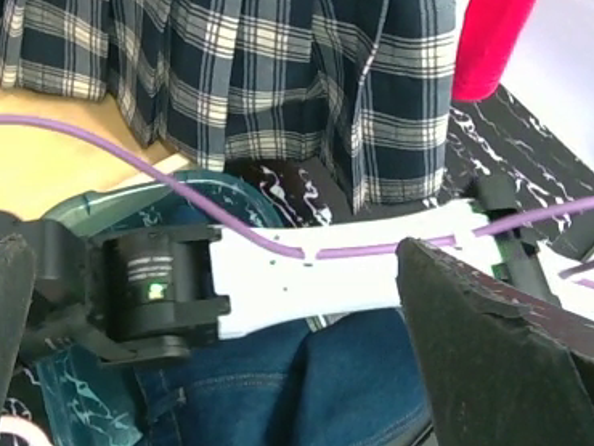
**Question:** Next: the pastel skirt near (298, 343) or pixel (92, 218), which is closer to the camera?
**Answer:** no pastel skirt visible

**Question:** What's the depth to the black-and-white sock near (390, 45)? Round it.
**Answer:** not visible

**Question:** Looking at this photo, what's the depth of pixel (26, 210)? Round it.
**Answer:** 61 cm

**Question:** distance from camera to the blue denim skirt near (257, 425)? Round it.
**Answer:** 48 cm

